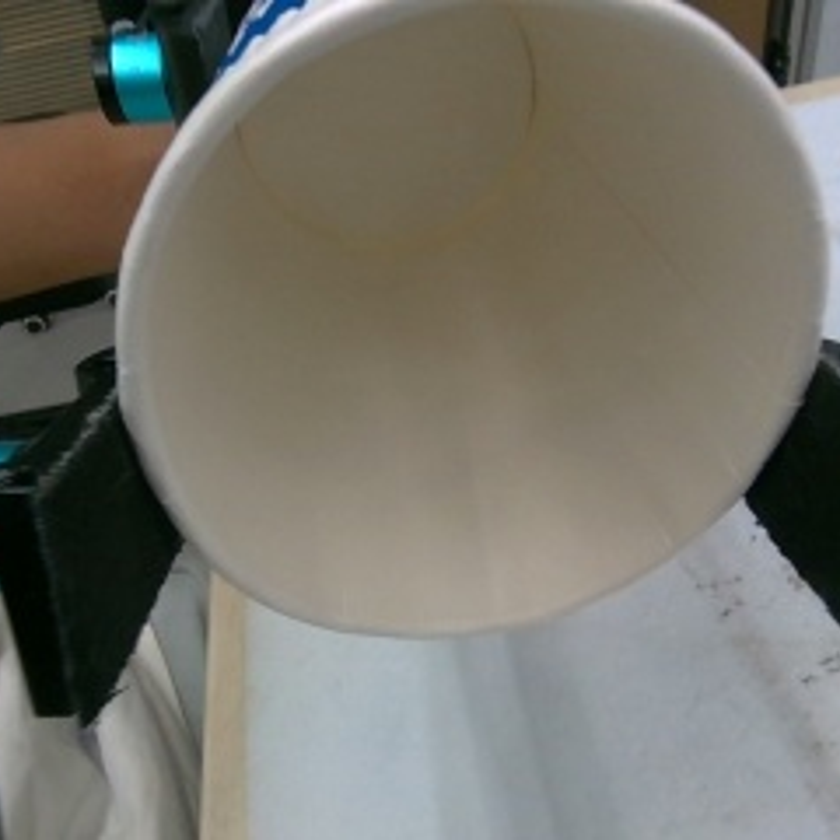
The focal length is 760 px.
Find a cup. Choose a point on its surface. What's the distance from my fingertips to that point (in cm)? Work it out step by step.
Where the fingertips would meet: pixel (469, 462), depth ≈ 11.2 cm
Cup: pixel (467, 309), depth ≈ 14.1 cm
Forward = object depth - fingertip depth = 14.1 - 11.2 = 2.9 cm
Right of the fingertips ≈ 0.2 cm
Down from the fingertips ≈ -2.7 cm
Distance = sqrt(forward^2 + right^2 + down^2) = sqrt(2.9^2 + 0.2^2 + (-2.7)^2) = 4.0 cm
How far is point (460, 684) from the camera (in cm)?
21.8
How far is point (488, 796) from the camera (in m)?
0.192
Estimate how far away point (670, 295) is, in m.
0.102
